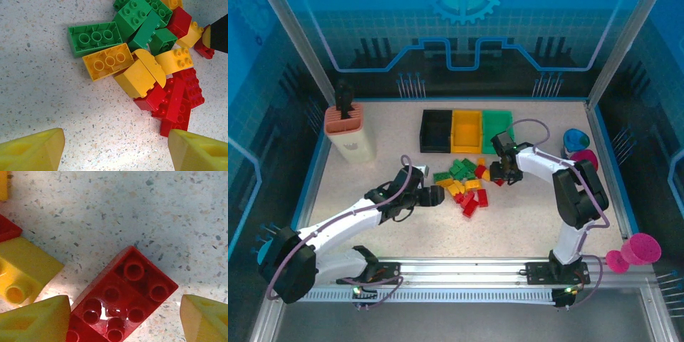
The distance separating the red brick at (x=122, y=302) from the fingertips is 5 millimeters.
